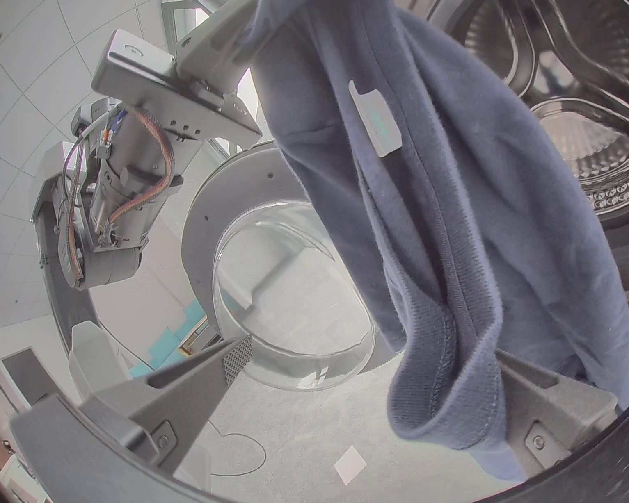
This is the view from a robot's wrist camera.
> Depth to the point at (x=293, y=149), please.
Depth: 109 mm.
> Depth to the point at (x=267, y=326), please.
Depth: 374 mm.
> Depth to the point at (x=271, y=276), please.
Depth: 328 mm.
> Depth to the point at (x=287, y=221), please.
Depth: 285 mm.
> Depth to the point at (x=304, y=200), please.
Depth: 279 mm.
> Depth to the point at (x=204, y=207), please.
Depth: 310 mm.
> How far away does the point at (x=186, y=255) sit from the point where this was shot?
356 mm or so.
